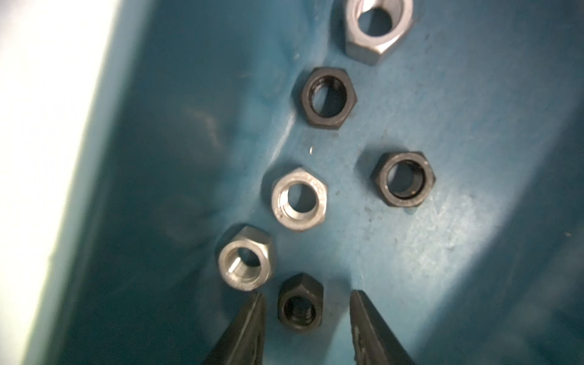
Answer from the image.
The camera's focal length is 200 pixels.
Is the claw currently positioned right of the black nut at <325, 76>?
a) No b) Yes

a)

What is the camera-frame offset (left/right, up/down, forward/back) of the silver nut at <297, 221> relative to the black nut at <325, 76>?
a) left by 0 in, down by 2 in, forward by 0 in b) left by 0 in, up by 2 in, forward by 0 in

a)

